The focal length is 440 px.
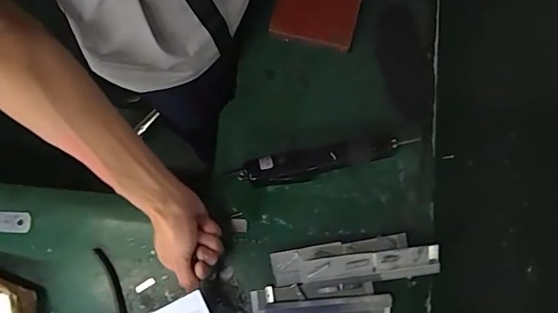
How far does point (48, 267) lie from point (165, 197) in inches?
9.02

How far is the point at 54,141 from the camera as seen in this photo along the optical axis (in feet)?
1.44

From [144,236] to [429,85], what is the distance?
1.482 feet

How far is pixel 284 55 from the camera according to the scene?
636 millimetres

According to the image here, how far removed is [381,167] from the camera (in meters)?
0.60

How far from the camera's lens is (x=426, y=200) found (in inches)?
23.33

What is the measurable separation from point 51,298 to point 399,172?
49.1 centimetres

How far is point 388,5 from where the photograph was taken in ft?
2.11

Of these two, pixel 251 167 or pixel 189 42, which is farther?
pixel 251 167

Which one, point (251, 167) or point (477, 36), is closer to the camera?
point (251, 167)

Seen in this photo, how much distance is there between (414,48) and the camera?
0.63 meters

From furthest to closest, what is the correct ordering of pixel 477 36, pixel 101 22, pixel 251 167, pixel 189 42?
pixel 477 36, pixel 251 167, pixel 189 42, pixel 101 22

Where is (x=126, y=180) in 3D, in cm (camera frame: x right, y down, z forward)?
(-15.9, 2.5, 46.2)

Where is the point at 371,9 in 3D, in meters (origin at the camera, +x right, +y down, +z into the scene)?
(0.136, -0.215, 0.642)

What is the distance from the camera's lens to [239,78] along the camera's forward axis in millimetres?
635

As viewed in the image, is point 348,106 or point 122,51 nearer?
point 122,51

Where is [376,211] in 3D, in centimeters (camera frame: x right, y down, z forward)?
(13.4, 7.6, 59.3)

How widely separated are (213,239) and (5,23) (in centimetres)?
30.0

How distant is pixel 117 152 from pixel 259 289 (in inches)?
9.84

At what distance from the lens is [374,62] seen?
631mm

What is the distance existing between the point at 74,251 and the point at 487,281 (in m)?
0.57

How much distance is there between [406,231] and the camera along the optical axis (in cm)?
58.6

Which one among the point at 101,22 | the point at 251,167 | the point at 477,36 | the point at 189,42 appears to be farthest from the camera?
the point at 477,36
